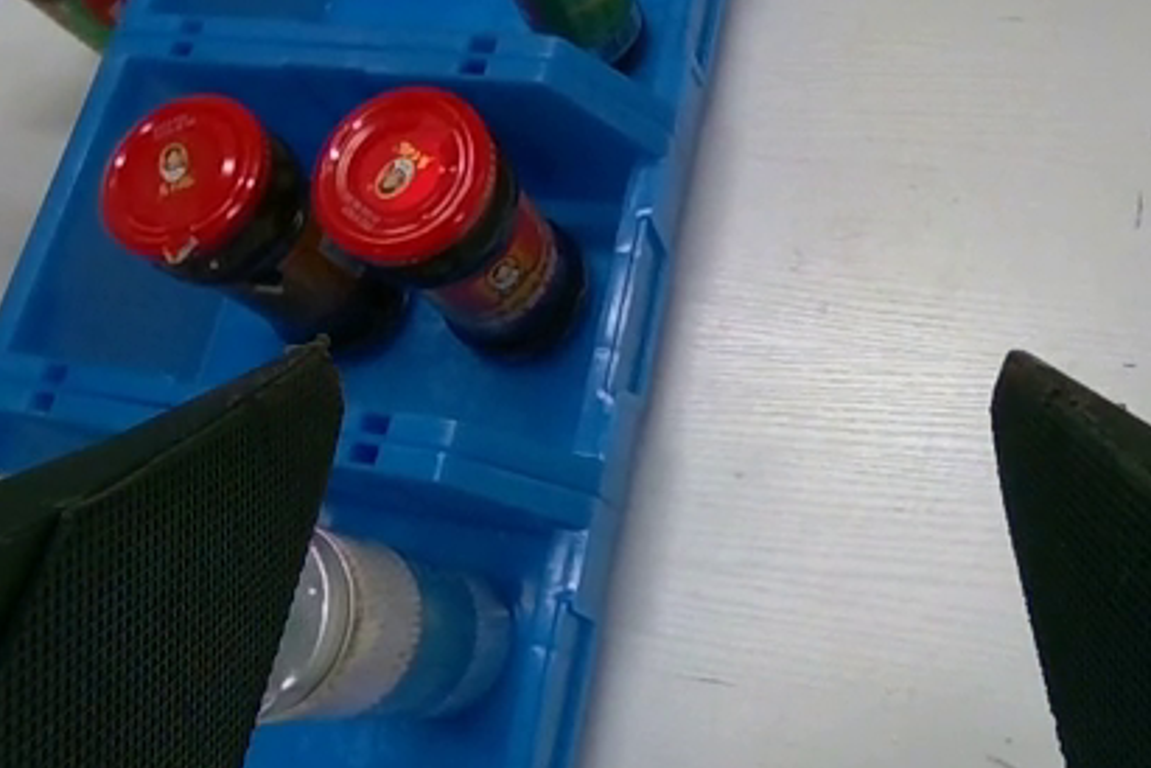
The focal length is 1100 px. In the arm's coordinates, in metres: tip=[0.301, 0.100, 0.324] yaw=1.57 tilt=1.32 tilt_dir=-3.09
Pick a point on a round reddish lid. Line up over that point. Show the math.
Round reddish lid: at (189, 175)
Where the gripper would land: (849, 617)
Error right in the picture ~ -0.221 m
Error up in the picture ~ 0.140 m
Picture right, in the arm's axes = (cos(yaw), sin(yaw)) = (cos(1.57), sin(1.57)) = (0.001, 1.000)
Picture up, in the arm's axes = (-sin(yaw), cos(yaw)) = (-1.000, 0.001)
Move = error right * picture right + error up * picture up = -0.221 * (0.001, 1.000) + 0.140 * (-1.000, 0.001) = (-0.140, -0.221) m
Target = tip + move = (0.301, 0.100) + (-0.140, -0.221) = (0.161, -0.121) m
Distance to move = sqrt((-0.140)**2 + (-0.221)**2) = 0.262 m
Already lined up (within 0.02 m)? 0.262 >= 0.02, so no
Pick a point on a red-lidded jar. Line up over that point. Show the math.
Red-lidded jar: at (424, 203)
Where the gripper would land: (849, 617)
Error right in the picture ~ -0.128 m
Error up in the picture ~ 0.122 m
Picture right, in the arm's axes = (cos(yaw), sin(yaw)) = (cos(1.57), sin(1.57)) = (0.001, 1.000)
Picture up, in the arm's axes = (-sin(yaw), cos(yaw)) = (-1.000, 0.001)
Move = error right * picture right + error up * picture up = -0.128 * (0.001, 1.000) + 0.122 * (-1.000, 0.001) = (-0.122, -0.128) m
Target = tip + move = (0.301, 0.100) + (-0.122, -0.128) = (0.179, -0.028) m
Distance to move = sqrt((-0.122)**2 + (-0.128)**2) = 0.177 m
Already lined up (within 0.02 m)? 0.177 >= 0.02, so no
